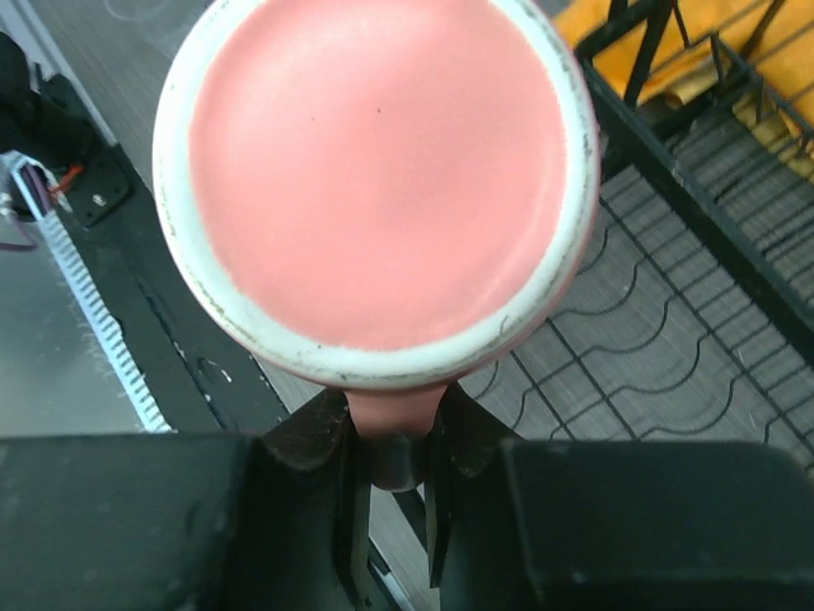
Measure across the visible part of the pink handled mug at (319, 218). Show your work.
True span ≈ 6.2 cm
Edges: (160, 218), (592, 218)
Apparent span = 592 - 160 = 432 px
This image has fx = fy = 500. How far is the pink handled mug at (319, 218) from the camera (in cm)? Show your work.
Distance from the camera = focal length * true span / apparent span = 500 * 6.2 / 432 = 7.2 cm
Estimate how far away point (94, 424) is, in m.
0.485
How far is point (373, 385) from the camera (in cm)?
6.9
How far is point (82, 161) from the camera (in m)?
0.540
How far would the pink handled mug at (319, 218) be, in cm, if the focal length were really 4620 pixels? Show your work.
Distance from the camera = focal length * true span / apparent span = 4620 * 6.2 / 432 = 66.3 cm
